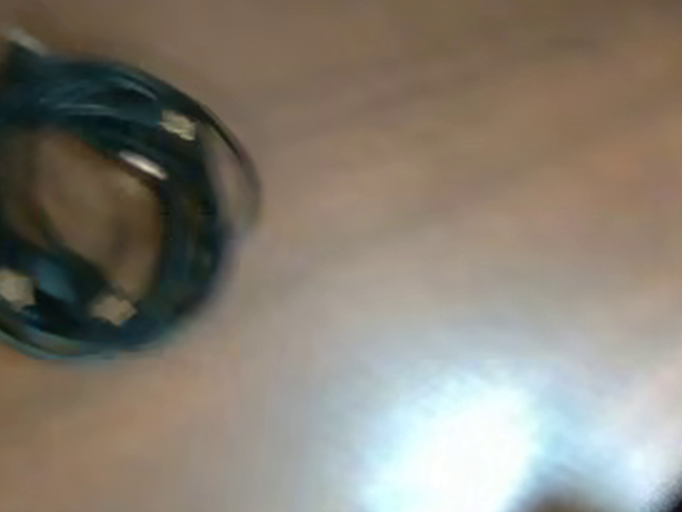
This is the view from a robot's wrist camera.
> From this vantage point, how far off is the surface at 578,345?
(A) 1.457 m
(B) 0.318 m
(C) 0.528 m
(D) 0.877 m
(C) 0.528 m
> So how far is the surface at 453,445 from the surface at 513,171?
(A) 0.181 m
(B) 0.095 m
(A) 0.181 m
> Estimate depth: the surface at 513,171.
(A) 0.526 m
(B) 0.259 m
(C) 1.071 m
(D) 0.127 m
(A) 0.526 m
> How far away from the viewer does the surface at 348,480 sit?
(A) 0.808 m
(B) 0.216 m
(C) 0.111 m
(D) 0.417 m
(D) 0.417 m
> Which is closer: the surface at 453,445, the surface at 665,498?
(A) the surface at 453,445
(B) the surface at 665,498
(A) the surface at 453,445
